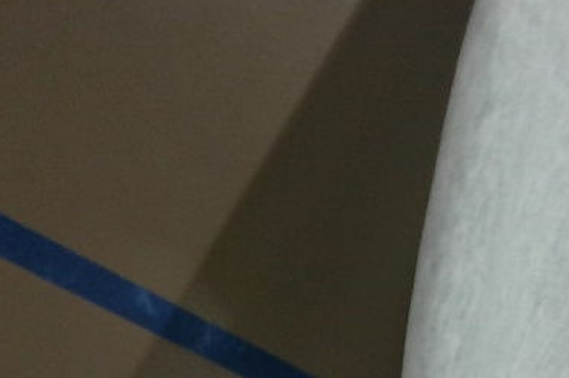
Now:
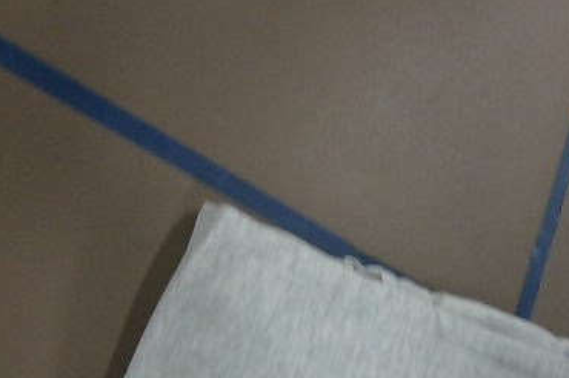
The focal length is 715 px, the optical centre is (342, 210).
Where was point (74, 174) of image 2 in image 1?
out of view
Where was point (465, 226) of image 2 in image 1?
out of view
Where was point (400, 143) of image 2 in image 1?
out of view
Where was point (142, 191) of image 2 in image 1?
out of view
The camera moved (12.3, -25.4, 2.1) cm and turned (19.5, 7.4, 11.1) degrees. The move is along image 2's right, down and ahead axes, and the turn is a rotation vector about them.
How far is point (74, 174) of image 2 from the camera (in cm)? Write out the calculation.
Same point in image 1: out of view, so can't triangulate
Depth ≈ 26.4 cm
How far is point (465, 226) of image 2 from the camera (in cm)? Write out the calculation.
Same point in image 1: out of view, so can't triangulate
Depth ≈ 34.3 cm
